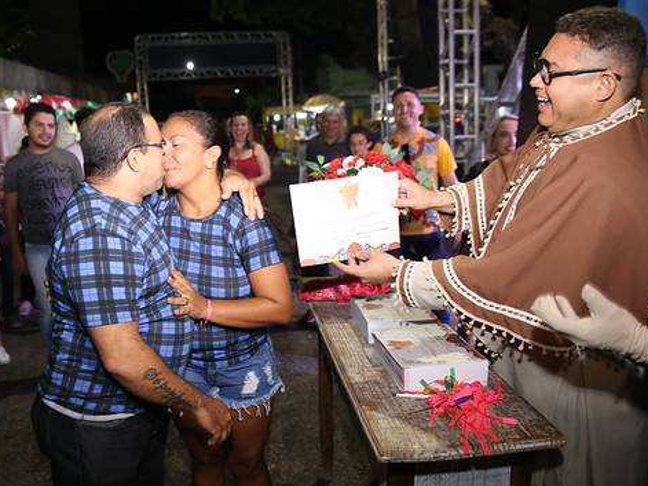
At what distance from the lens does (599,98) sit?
2025 millimetres

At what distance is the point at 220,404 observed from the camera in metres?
2.04

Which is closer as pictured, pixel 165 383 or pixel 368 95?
pixel 165 383

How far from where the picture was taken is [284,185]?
20381 millimetres

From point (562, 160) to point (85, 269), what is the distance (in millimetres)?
1686

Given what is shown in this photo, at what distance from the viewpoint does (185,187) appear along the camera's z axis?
2285 mm

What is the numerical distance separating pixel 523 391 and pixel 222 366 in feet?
4.14

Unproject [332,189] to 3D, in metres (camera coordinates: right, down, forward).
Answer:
(0.03, -0.23, 2.34)

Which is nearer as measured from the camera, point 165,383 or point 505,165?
point 165,383

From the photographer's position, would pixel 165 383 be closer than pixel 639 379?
Yes

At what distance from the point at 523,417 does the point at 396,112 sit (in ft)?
12.7

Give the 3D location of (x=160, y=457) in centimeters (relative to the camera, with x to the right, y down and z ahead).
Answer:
(-67, 87, 214)

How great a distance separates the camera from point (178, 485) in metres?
3.37

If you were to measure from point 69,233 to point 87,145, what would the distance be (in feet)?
1.08

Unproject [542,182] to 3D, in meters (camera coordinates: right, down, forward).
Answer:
(0.80, -0.22, 2.03)

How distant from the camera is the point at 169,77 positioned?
20366mm

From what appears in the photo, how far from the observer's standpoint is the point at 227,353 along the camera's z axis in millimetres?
2284

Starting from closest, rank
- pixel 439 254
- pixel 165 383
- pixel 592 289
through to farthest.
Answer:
pixel 592 289
pixel 165 383
pixel 439 254

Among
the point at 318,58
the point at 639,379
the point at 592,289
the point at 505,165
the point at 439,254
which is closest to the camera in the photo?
the point at 592,289

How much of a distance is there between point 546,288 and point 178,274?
4.24ft

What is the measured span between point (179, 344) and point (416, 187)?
149 centimetres

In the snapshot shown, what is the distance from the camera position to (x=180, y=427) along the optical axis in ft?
7.69

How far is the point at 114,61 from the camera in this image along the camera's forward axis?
21.2 metres
